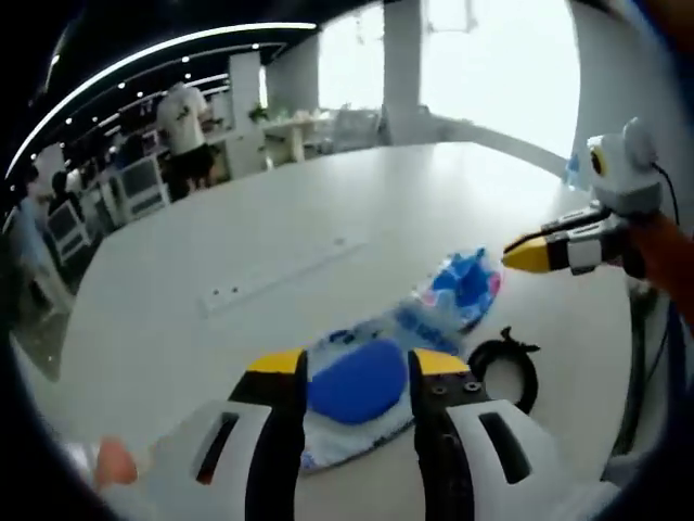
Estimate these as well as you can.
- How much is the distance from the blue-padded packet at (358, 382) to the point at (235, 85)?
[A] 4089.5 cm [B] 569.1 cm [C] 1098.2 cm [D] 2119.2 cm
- [B]
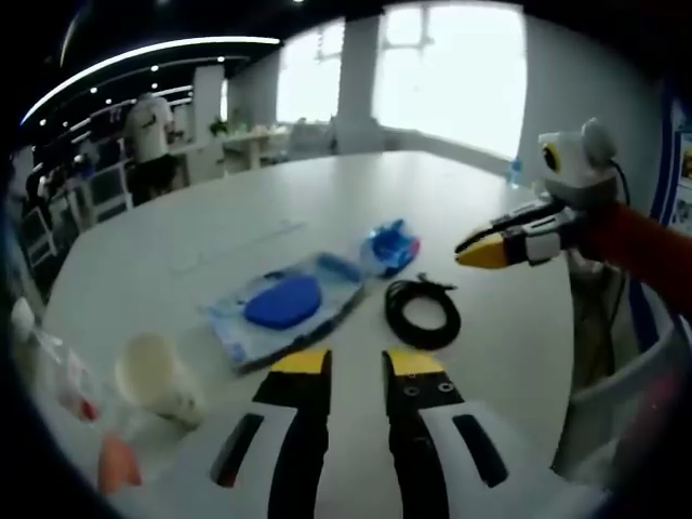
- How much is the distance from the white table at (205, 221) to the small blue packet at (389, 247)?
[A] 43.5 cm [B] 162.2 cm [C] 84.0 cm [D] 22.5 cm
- [A]
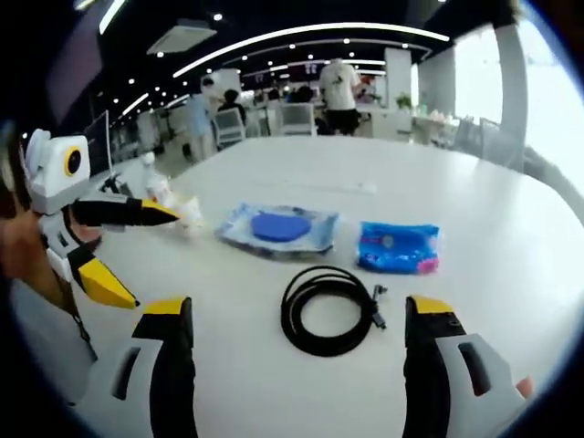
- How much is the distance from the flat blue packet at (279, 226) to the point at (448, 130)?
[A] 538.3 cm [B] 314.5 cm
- [B]
